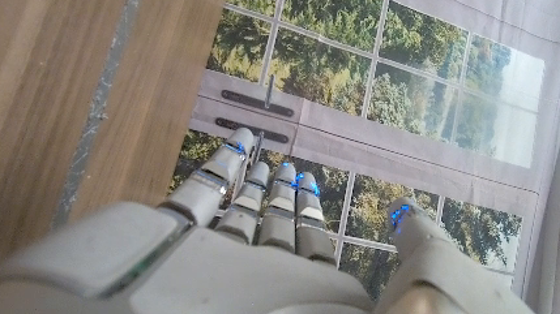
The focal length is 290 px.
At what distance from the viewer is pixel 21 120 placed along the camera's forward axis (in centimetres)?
18.3

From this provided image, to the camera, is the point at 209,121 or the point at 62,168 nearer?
the point at 62,168

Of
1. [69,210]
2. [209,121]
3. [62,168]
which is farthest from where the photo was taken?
[209,121]

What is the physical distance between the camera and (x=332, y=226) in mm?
517

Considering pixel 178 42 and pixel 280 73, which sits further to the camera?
pixel 280 73

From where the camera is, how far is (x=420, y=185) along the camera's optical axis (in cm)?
54.0

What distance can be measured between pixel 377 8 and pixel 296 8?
0.160 meters

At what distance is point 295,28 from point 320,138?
7.61 inches

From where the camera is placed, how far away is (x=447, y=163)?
54.8cm

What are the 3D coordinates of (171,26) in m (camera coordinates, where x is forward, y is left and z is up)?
(0.344, 0.112, 0.128)

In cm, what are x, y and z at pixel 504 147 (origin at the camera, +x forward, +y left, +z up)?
(56.0, -47.8, 1.9)

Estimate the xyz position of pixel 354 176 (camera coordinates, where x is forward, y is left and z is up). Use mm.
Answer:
(530, -142, -35)

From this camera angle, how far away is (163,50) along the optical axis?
1.119 ft

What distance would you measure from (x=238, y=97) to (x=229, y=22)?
0.123m

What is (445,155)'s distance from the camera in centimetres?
54.9

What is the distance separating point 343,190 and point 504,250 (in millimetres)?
371

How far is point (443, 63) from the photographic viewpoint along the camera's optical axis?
22.37 inches

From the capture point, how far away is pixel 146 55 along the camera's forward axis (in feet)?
1.010

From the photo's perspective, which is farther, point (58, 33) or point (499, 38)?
point (499, 38)

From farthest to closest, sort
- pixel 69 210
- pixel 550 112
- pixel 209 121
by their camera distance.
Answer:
pixel 550 112
pixel 209 121
pixel 69 210

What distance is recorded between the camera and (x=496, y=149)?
21.99 inches

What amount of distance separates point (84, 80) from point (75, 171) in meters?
0.063

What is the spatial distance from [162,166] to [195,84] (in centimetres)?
13.2
